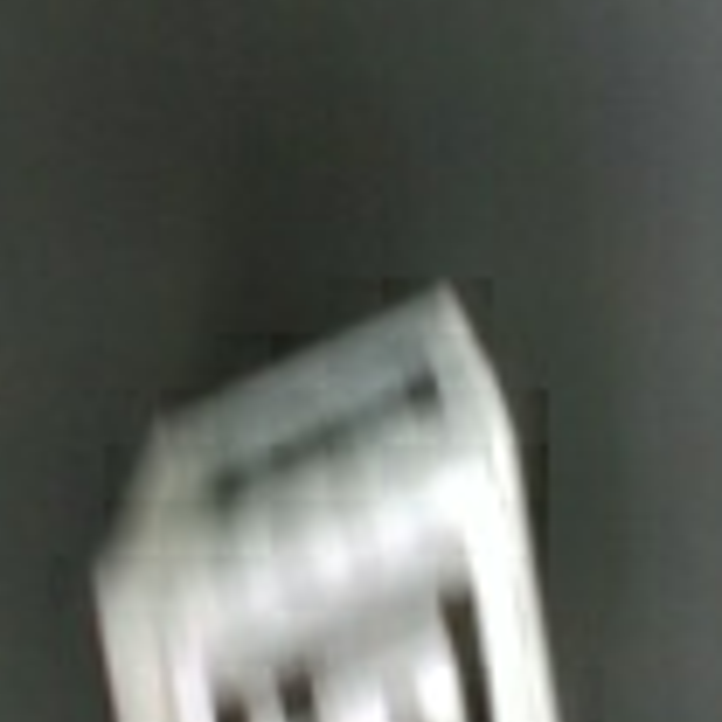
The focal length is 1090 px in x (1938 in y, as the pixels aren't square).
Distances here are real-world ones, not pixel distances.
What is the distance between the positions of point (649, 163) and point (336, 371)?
3.3 cm

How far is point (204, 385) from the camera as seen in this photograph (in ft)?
0.357

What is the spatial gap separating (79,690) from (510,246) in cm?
5.0

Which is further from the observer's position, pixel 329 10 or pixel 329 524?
pixel 329 10

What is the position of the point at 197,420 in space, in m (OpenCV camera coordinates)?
(-0.016, 0.003, 0.107)

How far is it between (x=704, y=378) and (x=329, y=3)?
0.140 feet

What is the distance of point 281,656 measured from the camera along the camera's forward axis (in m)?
0.078

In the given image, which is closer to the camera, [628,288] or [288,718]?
[288,718]

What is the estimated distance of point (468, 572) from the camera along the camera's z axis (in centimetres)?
7.7

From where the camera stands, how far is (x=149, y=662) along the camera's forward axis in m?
0.078

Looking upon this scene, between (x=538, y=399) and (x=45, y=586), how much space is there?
0.050m

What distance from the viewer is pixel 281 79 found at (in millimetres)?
107

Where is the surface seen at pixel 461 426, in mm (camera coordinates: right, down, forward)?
(7, 3, 79)

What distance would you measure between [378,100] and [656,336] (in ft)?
0.100

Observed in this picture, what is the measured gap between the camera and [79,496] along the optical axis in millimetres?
109

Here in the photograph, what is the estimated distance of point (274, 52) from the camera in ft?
0.350

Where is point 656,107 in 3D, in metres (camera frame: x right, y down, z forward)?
(0.029, -0.014, 0.107)

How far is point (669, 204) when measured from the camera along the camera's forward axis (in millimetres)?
108

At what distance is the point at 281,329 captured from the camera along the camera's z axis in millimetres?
108

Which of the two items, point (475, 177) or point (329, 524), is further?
point (475, 177)
